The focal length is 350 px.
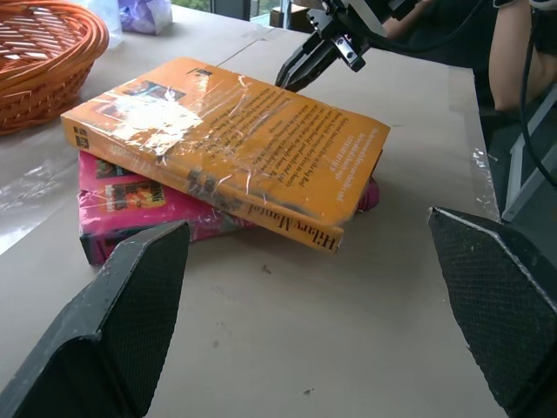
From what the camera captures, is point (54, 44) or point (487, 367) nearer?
point (487, 367)

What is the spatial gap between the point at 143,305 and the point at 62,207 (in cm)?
21.6

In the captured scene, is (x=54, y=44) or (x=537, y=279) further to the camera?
(x=54, y=44)

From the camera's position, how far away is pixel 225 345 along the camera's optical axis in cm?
18.4

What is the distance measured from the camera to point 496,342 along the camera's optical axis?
71 millimetres

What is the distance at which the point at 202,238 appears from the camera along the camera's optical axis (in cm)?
23.0

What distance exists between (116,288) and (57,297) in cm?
16.4

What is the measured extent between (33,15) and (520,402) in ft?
1.71

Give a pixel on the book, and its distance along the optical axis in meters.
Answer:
[235,139], 0.253 meters

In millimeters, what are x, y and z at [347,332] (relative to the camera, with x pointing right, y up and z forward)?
(40, -71, 198)

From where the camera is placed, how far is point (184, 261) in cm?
9.3

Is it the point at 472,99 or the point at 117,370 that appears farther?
the point at 472,99

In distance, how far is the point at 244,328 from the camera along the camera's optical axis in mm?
192

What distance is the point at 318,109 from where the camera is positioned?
0.30 meters

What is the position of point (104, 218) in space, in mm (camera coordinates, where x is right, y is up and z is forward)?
(-108, -5, 211)

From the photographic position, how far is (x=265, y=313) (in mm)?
200

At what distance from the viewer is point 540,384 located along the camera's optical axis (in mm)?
61
